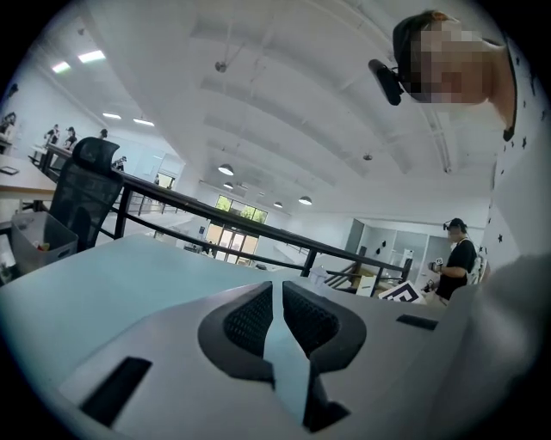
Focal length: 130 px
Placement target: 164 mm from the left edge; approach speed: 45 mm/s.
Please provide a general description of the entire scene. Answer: The photograph shows a wide-angle view of a bright, spacious indoor area with dark railings, hanging lamps and a mesh-backed office chair on the left. A light-coloured surface and the gripper occupy the foreground. A person whose face is pixelated appears at the upper right, and another person wearing dark clothing stands further back on the right.
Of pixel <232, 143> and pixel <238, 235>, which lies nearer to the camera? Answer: Going with pixel <232, 143>.
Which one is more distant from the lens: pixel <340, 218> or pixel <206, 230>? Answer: Pixel <206, 230> is further.
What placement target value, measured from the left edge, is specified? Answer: The specified placement target is 164 mm from the left edge.
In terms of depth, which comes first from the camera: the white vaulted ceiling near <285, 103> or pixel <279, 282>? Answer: Pixel <279, 282> is closer.
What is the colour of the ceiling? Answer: The ceiling is white.
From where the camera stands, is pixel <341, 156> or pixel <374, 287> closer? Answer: Pixel <374, 287> is in front.
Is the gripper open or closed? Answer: The gripper is slightly open.
